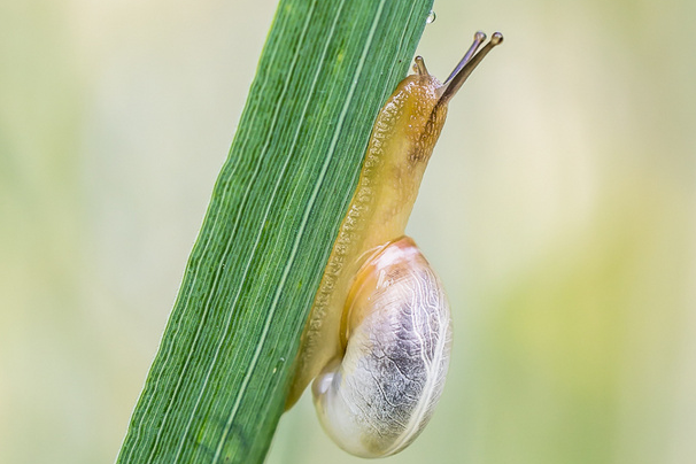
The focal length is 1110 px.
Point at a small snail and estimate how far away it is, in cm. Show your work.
Pixel: (384, 286)
Opposite edges: (354, 454), (420, 59)
Apparent span = √((420 - 354)² + (454 - 59)²) = 400 px
Actual span ≈ 1.7 cm
Distance from the camera = focal length × actual span / apparent span = 1110 × 1.7 / 400 = 4.7 cm
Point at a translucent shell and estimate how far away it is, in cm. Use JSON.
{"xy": [386, 353], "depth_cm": 4.8}
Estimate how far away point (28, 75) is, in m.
0.063
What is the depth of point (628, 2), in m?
0.065
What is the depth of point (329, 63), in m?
0.035
